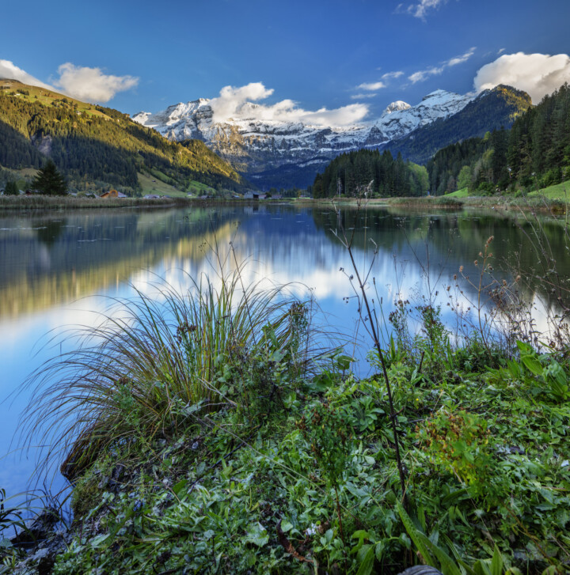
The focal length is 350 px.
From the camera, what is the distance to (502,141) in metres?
71.2

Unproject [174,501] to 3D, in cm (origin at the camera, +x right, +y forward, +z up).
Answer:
(-67, 214, -130)

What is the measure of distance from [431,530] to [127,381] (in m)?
2.44

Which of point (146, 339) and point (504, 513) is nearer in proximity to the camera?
point (504, 513)

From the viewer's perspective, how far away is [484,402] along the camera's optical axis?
8.83 ft

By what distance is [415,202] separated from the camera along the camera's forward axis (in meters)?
61.5

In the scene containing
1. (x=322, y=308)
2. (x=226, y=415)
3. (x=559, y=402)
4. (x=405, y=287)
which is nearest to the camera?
(x=559, y=402)

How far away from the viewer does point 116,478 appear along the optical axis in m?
2.68

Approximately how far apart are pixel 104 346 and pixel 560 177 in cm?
5854

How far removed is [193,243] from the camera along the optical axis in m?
16.5

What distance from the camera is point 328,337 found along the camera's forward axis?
4668mm

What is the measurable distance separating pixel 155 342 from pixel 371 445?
2395mm

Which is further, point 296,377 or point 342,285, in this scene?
point 342,285

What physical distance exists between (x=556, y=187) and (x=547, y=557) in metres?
48.8

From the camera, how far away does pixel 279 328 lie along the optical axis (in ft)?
14.7

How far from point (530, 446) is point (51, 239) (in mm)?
20428

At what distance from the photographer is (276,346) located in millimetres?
3408

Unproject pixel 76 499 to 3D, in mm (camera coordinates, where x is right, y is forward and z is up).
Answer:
(-1547, 2623, -1574)

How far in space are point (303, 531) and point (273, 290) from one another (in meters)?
3.54

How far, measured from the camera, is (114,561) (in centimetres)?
176

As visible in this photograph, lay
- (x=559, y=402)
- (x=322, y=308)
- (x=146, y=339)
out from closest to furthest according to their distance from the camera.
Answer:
(x=559, y=402), (x=146, y=339), (x=322, y=308)

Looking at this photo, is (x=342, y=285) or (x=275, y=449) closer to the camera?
(x=275, y=449)

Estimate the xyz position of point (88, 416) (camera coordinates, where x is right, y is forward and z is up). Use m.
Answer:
(-1.93, 3.47, -1.27)
